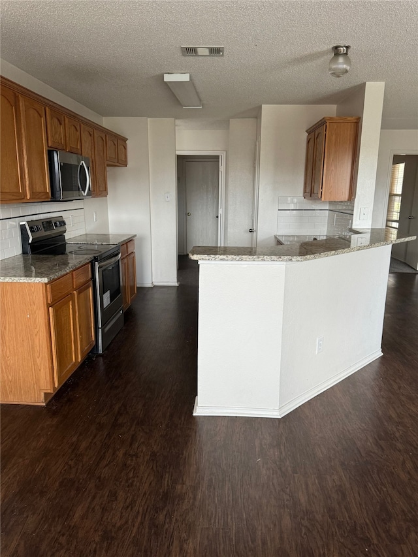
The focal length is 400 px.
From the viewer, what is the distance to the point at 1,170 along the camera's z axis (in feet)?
8.53

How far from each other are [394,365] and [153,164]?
399 cm

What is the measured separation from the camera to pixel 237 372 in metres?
2.56

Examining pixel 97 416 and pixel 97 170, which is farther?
pixel 97 170

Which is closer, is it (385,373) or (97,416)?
(97,416)

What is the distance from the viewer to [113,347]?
373 centimetres

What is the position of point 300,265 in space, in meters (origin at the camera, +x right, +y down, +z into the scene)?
(0.56, -0.08, 2.47)

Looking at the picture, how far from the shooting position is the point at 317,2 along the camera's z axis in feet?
6.84

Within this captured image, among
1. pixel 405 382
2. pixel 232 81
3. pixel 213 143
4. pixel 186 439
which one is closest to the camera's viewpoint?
pixel 186 439

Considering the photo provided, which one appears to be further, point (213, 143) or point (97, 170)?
point (213, 143)

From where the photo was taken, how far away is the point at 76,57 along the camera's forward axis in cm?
294

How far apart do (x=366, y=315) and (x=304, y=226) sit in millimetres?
1861

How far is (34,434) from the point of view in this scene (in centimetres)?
238

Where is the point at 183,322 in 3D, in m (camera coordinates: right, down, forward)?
(-0.27, 0.48, 4.38)

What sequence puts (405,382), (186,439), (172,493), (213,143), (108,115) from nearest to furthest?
1. (172,493)
2. (186,439)
3. (405,382)
4. (108,115)
5. (213,143)

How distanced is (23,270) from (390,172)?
20.1ft

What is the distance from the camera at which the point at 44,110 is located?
3064mm

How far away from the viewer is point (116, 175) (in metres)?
5.59

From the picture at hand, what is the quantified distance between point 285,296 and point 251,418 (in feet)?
2.70

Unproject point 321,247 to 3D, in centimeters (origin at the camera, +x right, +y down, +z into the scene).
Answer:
(75, -20, 267)

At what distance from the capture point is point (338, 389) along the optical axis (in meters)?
2.93

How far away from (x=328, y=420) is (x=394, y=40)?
8.16 ft

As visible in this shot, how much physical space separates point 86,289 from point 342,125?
282 centimetres
